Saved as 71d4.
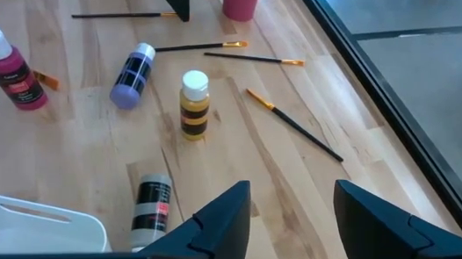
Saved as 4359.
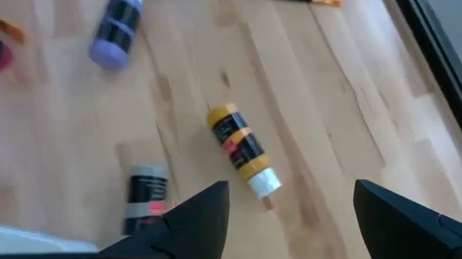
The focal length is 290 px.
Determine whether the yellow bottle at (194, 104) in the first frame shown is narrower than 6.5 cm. yes
